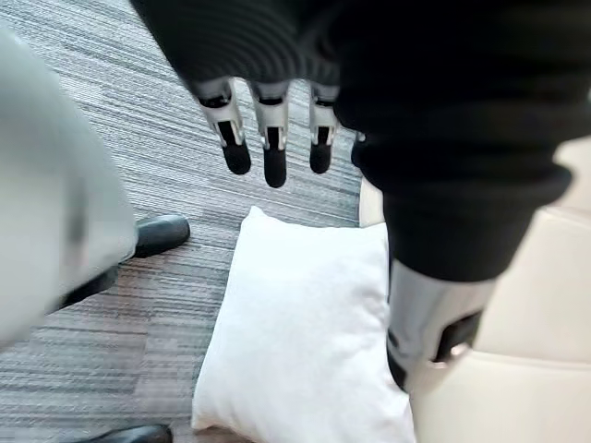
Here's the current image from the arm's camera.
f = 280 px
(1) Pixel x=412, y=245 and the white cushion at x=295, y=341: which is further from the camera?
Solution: The more distant is the white cushion at x=295, y=341.
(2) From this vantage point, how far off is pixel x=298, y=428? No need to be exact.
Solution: Looks like 34 cm.
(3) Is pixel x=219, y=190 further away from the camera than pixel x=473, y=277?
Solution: yes
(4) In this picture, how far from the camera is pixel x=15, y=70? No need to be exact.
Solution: It's roughly 15 cm from the lens.
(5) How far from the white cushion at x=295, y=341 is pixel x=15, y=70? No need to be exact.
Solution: Looks like 36 cm.
